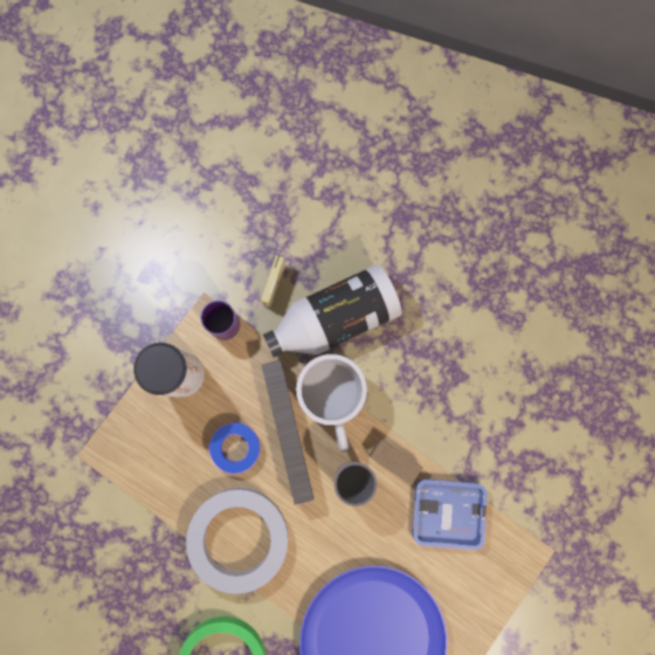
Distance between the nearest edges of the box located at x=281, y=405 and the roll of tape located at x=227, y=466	2.4 centimetres
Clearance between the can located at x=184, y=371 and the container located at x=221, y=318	3.1 centimetres
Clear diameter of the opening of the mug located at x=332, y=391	6.7 centimetres
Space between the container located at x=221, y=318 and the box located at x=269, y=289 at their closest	3.2 centimetres
